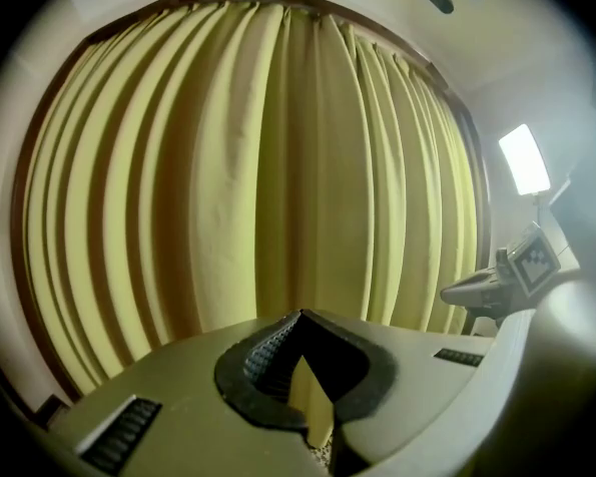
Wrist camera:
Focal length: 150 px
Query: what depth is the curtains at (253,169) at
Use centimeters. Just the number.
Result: 29.7
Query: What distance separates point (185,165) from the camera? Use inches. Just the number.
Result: 10.4
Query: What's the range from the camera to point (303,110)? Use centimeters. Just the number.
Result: 37.4
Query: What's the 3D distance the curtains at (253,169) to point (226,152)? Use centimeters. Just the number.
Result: 6.8
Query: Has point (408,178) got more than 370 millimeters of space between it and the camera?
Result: yes
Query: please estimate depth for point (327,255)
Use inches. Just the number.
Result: 15.8
